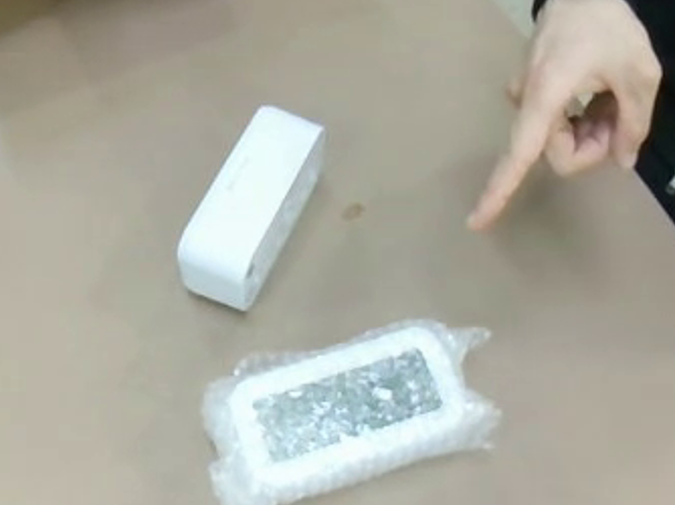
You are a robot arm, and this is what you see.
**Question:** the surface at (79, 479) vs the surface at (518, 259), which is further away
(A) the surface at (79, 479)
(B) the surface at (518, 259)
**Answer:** B

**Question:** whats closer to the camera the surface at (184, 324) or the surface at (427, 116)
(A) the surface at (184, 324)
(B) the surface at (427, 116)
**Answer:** A

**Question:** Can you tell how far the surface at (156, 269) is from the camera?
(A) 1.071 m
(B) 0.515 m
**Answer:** B

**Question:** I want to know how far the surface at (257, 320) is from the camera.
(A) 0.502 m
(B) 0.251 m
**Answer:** A

